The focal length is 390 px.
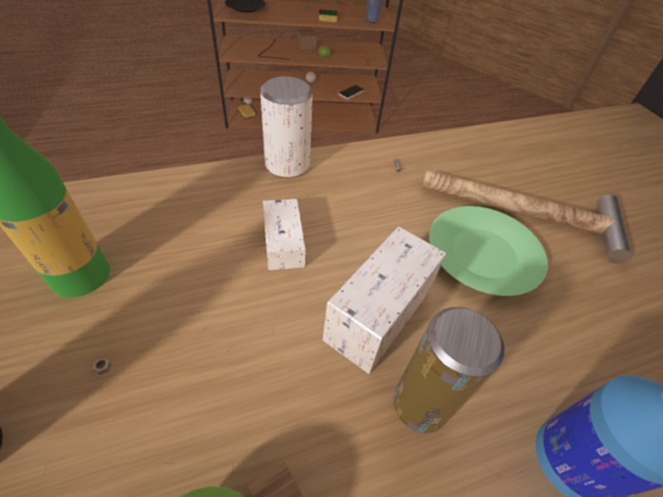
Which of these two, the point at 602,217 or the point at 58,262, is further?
the point at 602,217

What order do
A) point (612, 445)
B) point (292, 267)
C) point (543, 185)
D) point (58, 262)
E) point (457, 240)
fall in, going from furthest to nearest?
point (543, 185) → point (457, 240) → point (292, 267) → point (58, 262) → point (612, 445)

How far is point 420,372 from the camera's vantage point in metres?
0.294

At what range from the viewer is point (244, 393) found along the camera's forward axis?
1.206 ft

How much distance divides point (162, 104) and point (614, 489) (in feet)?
8.437

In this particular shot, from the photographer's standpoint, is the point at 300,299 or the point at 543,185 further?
the point at 543,185

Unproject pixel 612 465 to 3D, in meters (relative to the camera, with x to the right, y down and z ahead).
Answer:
(0.197, 0.152, 0.276)

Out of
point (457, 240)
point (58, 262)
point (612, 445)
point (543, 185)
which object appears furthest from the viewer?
point (543, 185)

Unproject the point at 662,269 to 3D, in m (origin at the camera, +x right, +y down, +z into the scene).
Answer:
(0.429, 0.027, 0.511)

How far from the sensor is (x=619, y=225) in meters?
0.520

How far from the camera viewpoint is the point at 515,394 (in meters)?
0.386

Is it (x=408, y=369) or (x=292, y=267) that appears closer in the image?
(x=408, y=369)

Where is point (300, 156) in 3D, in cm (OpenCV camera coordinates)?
(-4.3, -12.8, 54.8)

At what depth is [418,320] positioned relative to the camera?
43.3 centimetres

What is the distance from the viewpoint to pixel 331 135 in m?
2.245

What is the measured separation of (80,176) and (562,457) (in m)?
2.129

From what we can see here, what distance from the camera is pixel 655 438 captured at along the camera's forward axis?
9.97 inches

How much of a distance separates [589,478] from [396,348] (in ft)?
0.602

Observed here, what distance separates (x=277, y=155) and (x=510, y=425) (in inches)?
16.41

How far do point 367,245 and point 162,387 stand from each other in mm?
276

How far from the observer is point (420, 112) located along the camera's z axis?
248.6 centimetres

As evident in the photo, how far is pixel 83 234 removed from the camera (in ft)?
1.269

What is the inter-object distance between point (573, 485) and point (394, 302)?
0.663 ft
